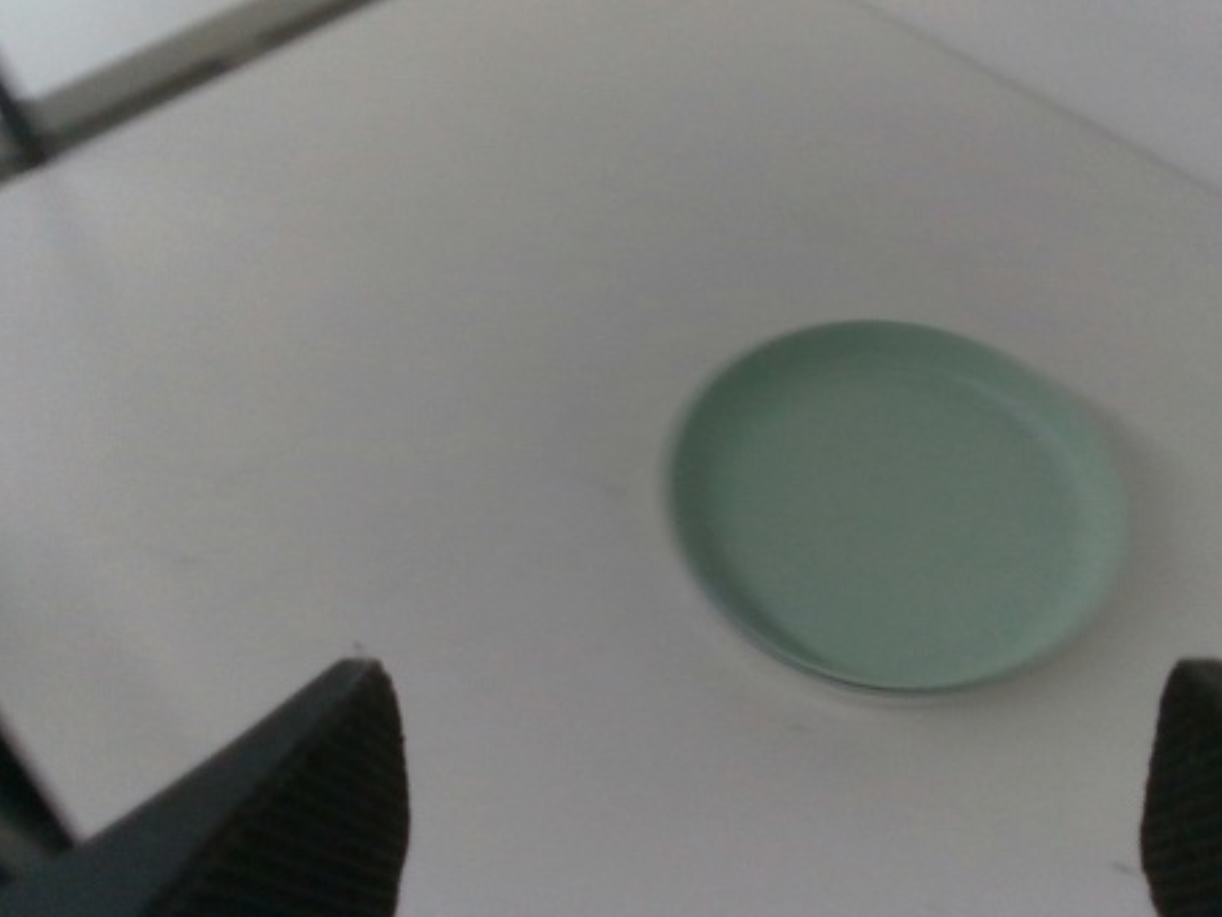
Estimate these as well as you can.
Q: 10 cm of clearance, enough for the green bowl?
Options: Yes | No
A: No
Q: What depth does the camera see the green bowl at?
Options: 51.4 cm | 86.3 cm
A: 51.4 cm
